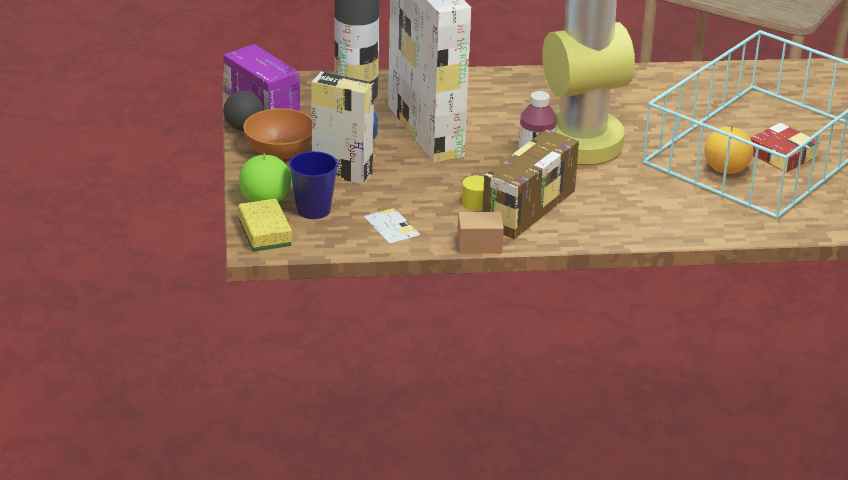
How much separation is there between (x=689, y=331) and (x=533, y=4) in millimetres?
1642

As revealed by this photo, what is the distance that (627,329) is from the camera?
13.621 feet

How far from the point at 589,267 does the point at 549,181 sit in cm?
15.2

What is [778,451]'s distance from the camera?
381.1cm

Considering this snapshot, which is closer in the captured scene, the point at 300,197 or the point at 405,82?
the point at 300,197

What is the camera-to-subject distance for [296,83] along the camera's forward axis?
124.28 inches

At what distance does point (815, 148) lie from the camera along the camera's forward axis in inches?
116.54

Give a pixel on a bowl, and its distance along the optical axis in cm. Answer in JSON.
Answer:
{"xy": [279, 132], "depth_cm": 310.4}

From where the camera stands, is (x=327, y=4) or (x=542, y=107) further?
(x=327, y=4)

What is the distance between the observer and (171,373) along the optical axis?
13.041ft

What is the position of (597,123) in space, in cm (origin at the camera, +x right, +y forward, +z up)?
(28.4, 305.9, 19.1)

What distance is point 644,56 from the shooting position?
466.5cm

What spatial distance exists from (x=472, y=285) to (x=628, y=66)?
1.348m

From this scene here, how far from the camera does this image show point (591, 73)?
9.792 ft

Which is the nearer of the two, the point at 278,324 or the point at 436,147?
the point at 436,147

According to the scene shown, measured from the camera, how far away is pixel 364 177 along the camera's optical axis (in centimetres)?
299.2

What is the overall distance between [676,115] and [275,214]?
66.3cm

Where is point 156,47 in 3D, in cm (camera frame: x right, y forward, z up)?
(-74.7, 521.2, 53.7)
